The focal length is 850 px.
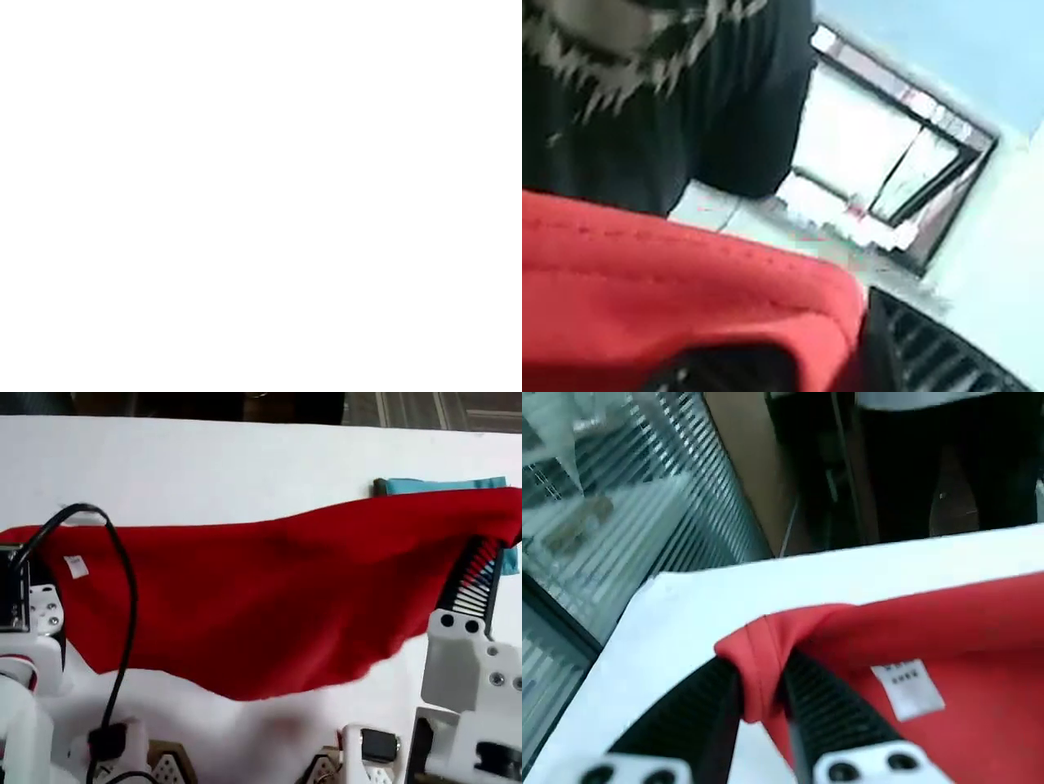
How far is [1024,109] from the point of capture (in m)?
2.303

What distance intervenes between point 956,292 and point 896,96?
57.0 centimetres

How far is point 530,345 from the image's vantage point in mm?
126

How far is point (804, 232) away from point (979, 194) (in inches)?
19.83

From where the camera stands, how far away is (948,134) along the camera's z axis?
2.262 meters

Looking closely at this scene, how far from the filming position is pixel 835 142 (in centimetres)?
221.0

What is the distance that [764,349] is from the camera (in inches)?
4.62

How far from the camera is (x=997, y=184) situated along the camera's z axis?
230.6 cm

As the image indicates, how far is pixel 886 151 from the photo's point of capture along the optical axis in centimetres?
223.4

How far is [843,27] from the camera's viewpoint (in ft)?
7.242

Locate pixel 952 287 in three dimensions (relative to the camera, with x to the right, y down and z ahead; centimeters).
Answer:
(46.7, 25.4, 231.3)

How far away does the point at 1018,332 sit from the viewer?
235.6cm

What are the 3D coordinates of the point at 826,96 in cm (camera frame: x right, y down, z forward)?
(11.1, -25.6, 219.6)

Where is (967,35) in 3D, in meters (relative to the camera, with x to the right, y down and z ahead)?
(0.499, -0.439, 2.258)
